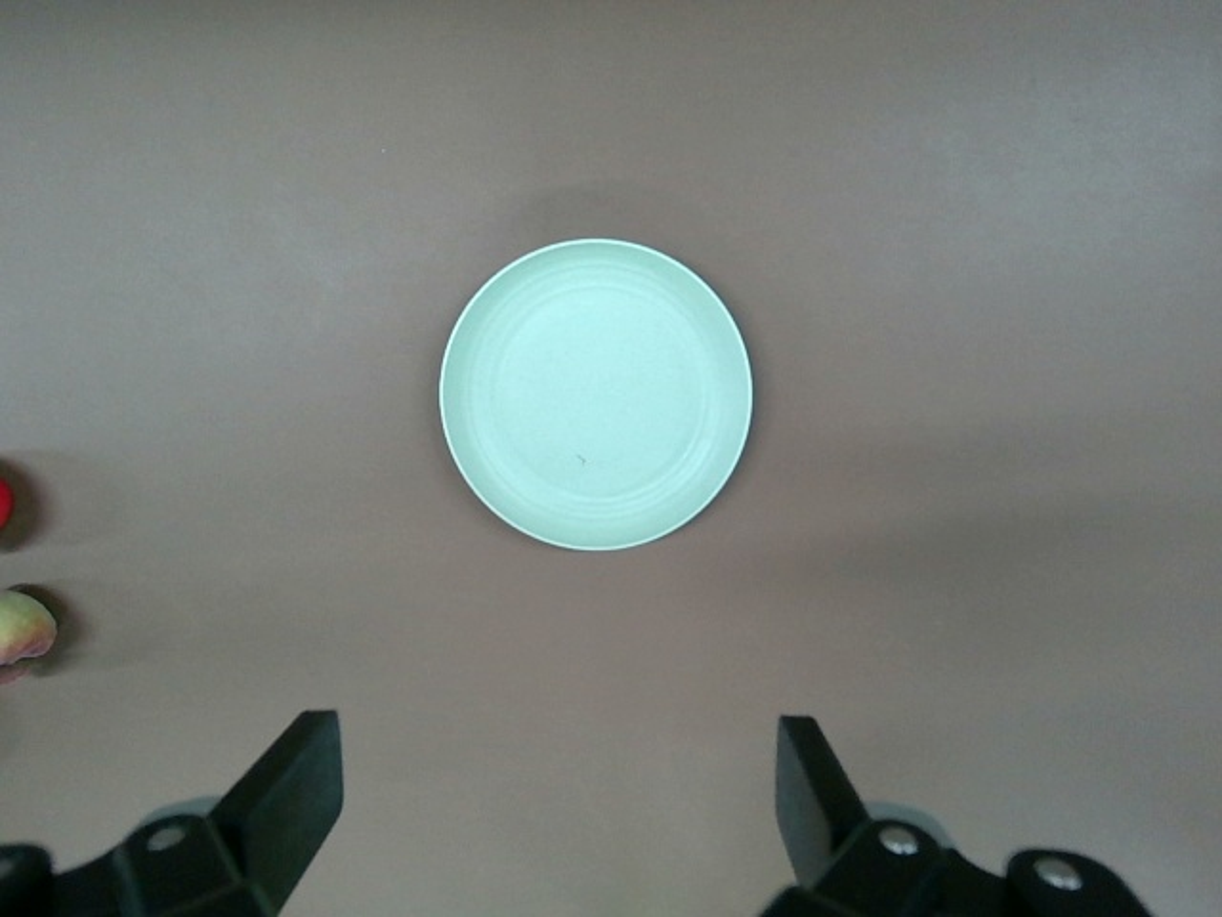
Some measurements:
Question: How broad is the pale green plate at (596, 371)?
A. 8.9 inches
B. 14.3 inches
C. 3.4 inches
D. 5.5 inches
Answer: A

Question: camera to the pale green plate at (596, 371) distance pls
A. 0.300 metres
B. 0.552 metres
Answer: B

